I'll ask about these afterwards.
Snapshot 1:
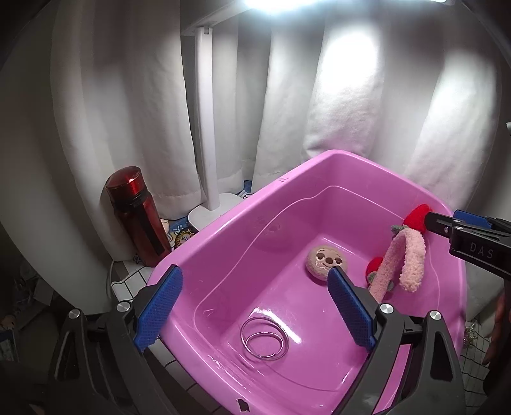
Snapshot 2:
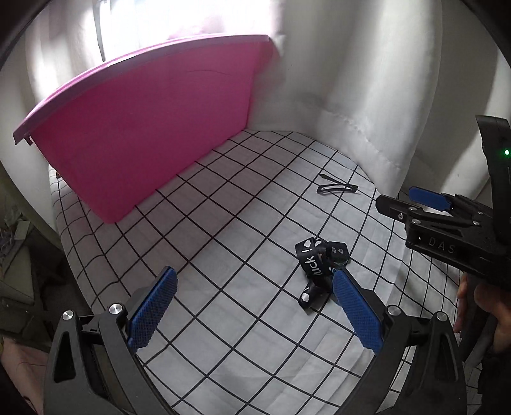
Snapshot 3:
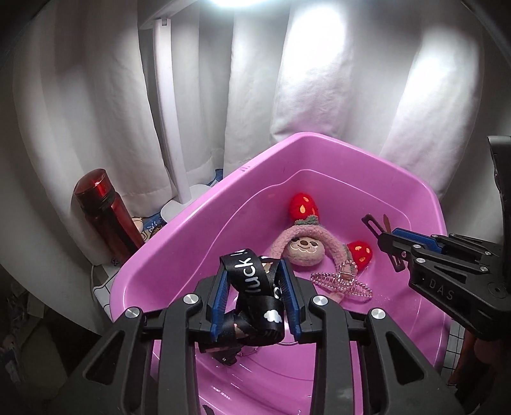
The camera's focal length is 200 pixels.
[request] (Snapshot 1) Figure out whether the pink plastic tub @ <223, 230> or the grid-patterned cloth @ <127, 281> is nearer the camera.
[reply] The pink plastic tub.
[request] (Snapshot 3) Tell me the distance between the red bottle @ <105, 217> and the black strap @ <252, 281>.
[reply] 257 mm.
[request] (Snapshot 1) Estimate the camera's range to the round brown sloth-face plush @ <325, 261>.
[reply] 304 mm.
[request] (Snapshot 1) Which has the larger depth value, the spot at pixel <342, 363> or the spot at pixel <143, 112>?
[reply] The spot at pixel <143, 112>.
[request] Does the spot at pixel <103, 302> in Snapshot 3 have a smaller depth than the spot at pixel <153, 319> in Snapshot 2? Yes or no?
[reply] No.
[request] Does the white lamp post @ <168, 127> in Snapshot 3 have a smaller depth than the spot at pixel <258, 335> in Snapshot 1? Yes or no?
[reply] No.
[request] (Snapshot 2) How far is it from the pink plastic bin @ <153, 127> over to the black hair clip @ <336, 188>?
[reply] 256 mm.
